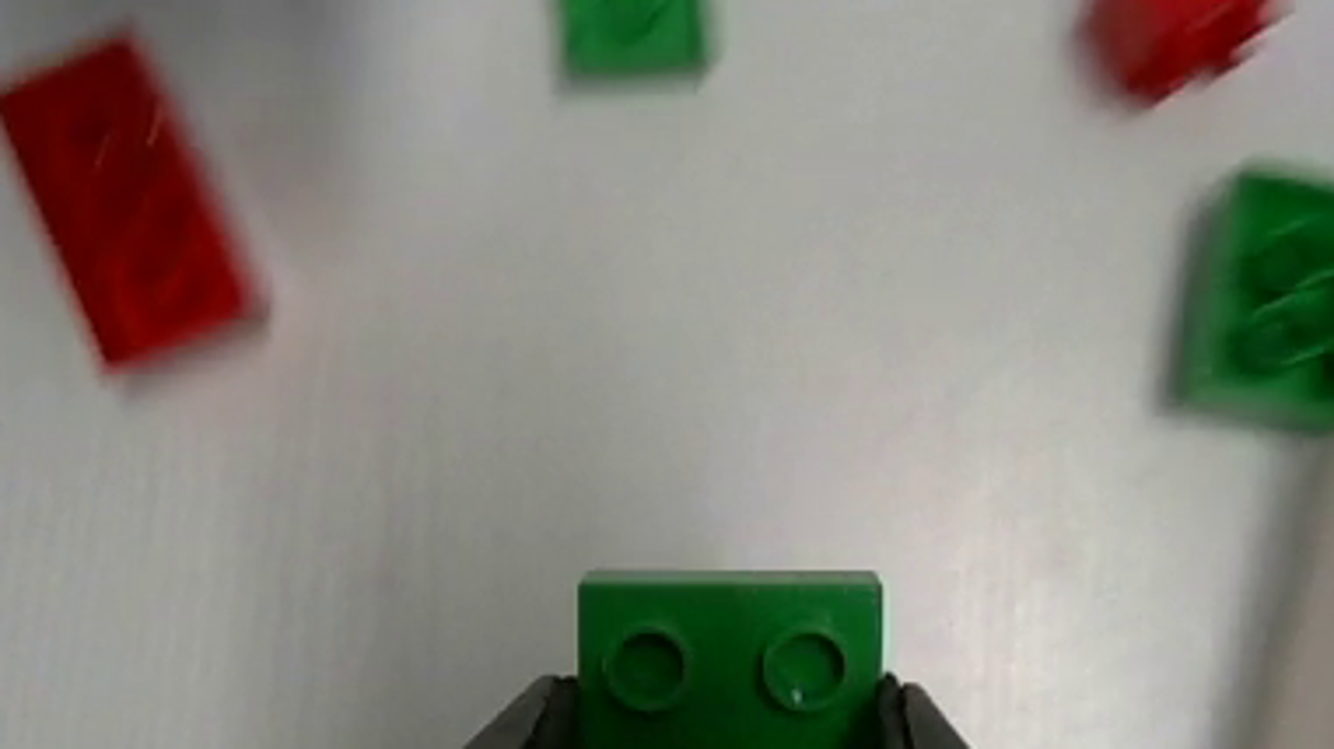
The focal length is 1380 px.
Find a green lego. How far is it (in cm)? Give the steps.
Pixel: (1286, 271)
Edge pixels: (1260, 418), (1300, 176)
Span in pixels = √((1300 − 1260)² + (418 − 176)²) = 245 px
Physical span ≈ 4.9 cm
Depth = focal length × physical span / span in pixels = 1380 × 4.9 / 245 = 27.6 cm
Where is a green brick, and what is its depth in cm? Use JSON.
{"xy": [726, 680], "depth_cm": 14.6}
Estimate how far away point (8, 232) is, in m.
0.289
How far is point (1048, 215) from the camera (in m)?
0.292
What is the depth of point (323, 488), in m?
0.284
